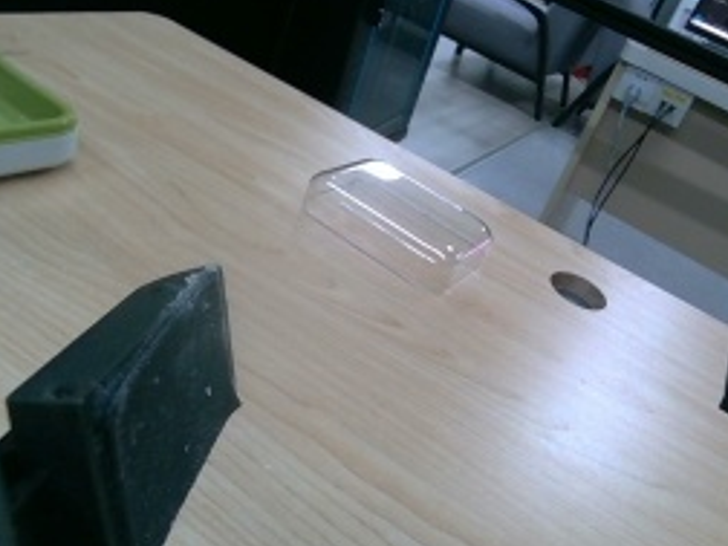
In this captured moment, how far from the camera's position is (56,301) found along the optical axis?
329 millimetres

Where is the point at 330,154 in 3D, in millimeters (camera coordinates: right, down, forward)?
(-27, -105, 564)

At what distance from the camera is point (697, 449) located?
34.0cm

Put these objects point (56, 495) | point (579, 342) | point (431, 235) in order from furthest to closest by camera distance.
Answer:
point (431, 235) > point (579, 342) > point (56, 495)

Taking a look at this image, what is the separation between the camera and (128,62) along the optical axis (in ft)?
2.069

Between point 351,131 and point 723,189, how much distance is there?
1.016 meters

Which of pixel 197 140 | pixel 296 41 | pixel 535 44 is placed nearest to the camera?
pixel 197 140

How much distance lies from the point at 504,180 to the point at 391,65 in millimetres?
601

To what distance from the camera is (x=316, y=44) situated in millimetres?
1365

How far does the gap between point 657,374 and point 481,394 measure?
14.1 centimetres

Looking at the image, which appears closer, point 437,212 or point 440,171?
point 437,212

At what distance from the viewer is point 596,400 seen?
0.359 metres

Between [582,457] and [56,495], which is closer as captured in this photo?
[56,495]

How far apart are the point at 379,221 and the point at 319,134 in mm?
194

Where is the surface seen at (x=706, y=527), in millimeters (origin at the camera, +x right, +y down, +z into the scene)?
(171, 128, 293)

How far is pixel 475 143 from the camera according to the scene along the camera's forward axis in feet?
7.165

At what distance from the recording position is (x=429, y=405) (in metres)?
0.324

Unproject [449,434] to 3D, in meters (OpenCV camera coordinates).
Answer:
(0.043, 0.081, 0.310)

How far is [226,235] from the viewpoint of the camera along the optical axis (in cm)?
41.6

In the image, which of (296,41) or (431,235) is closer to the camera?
(431,235)

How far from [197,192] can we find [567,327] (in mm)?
272

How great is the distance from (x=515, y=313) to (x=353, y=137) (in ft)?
0.900

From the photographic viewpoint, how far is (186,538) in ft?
0.782
